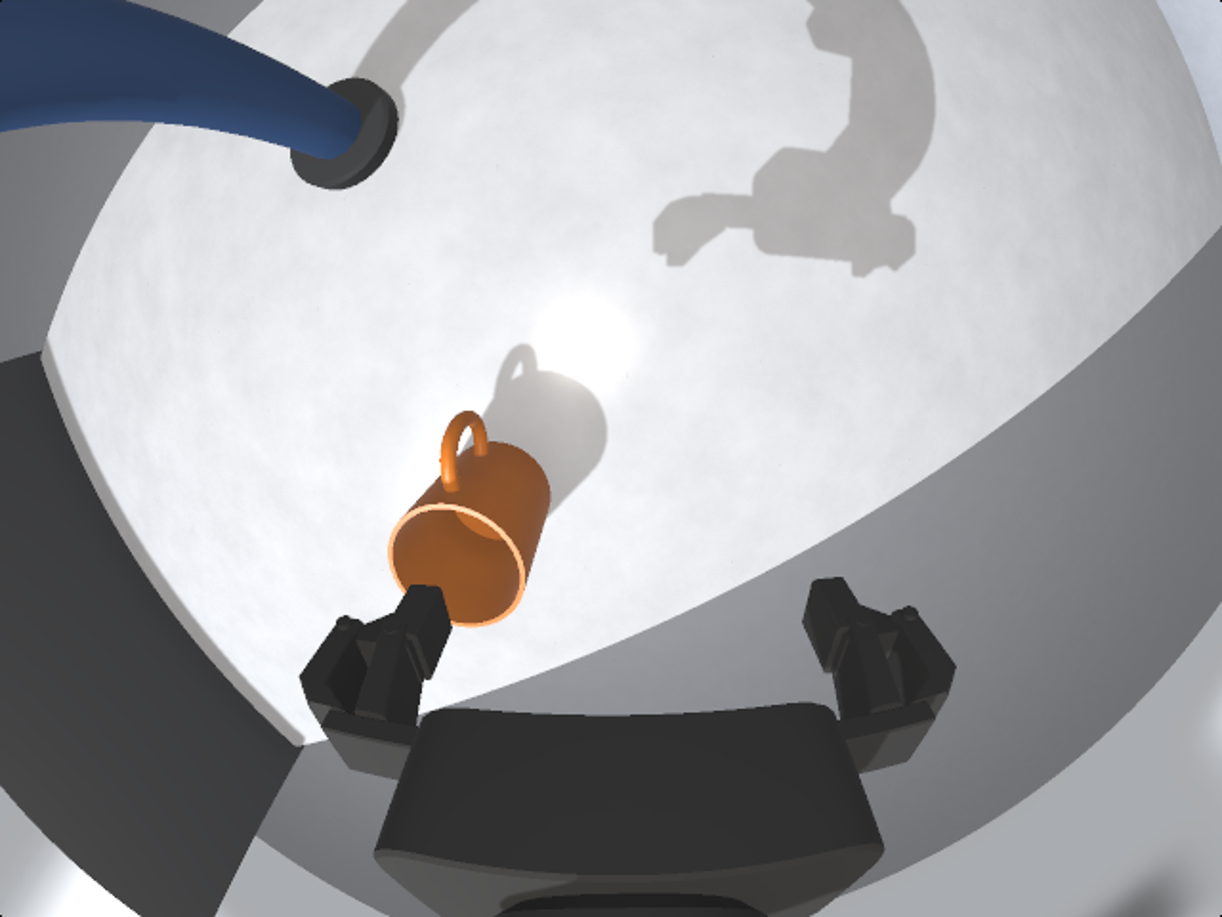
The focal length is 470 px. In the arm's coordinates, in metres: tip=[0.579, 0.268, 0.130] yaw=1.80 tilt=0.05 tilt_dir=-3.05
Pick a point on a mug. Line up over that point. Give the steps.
Mug: at (464, 541)
Spot straight below the gripper: (621, 416)
Gap right in the picture: about -0.122 m
Gap up in the picture: about -0.088 m
Picture right, in the arm's axes = (cos(yaw), sin(yaw)) = (cos(1.80), sin(1.80)) = (-0.227, 0.974)
Picture up, in the arm's axes = (-sin(yaw), cos(yaw)) = (-0.974, -0.227)
Move = gap right * picture right + gap up * picture up = -0.122 * (-0.227, 0.974) + (-0.088) * (-0.974, -0.227) = (0.113, -0.099) m
Goal = tip + move = (0.579, 0.268) + (0.113, -0.099) = (0.692, 0.169) m
Distance to move = sqrt(0.113^2 + (-0.099)^2) = 0.150 m
Lined up before moving (within 0.02 m)? 0.150 >= 0.02, so no
